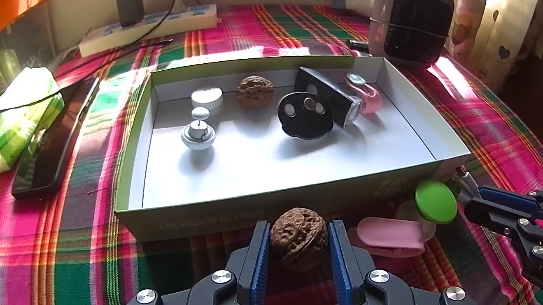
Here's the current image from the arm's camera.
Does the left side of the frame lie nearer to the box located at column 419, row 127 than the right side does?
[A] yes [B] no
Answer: [B] no
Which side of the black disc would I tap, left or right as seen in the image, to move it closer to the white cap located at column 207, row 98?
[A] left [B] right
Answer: [B] right
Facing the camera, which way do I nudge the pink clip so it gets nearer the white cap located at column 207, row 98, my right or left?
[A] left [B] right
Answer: [B] right
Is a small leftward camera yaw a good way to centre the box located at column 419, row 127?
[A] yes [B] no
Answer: [B] no
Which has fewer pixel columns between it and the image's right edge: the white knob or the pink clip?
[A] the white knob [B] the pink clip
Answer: [B] the pink clip
